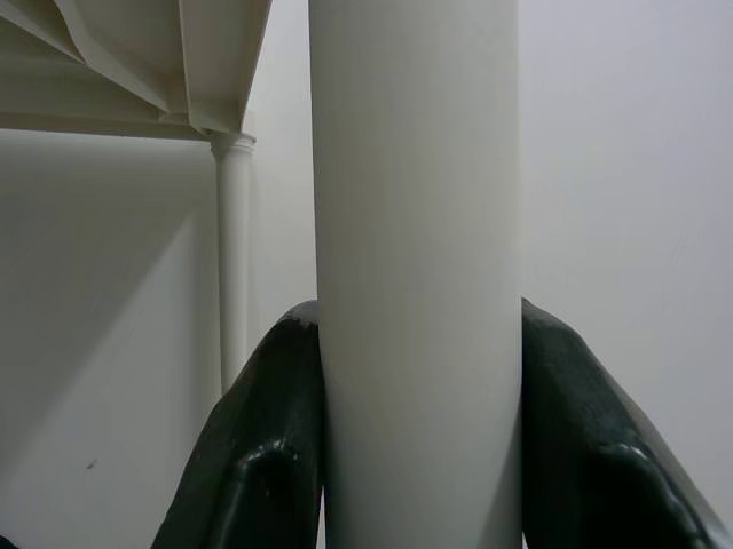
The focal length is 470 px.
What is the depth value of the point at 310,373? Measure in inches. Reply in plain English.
Relative to the camera, the point at 310,373 sits at a depth of 2.7 in.
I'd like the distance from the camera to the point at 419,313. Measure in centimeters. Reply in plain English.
The depth of the point at 419,313 is 6.4 cm.
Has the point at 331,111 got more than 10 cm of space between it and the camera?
no
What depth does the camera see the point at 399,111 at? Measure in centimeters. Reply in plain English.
Seen from the camera, the point at 399,111 lies at a depth of 6.3 cm.
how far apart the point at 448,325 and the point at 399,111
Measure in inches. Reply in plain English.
The point at 448,325 and the point at 399,111 sit about 1.2 in from each other.
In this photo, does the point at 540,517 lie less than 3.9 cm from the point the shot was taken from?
no
